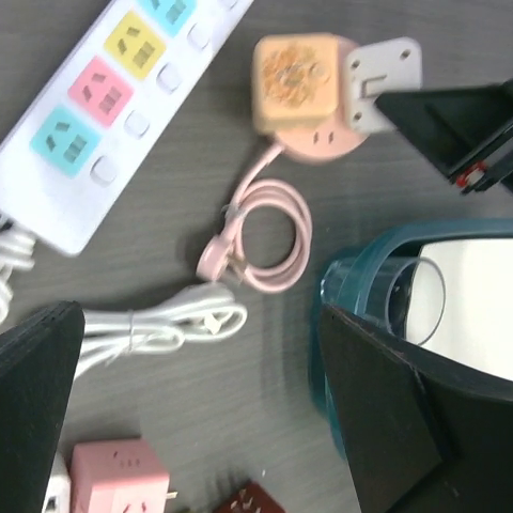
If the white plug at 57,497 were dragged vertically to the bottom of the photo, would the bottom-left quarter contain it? Yes.
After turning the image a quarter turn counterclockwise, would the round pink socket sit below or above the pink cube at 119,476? Above.
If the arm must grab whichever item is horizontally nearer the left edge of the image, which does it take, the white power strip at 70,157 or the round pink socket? The white power strip.
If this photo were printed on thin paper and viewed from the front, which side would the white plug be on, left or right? Left.
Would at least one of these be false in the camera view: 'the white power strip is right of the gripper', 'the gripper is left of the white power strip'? Yes.
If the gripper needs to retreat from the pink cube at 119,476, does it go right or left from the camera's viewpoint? Right.
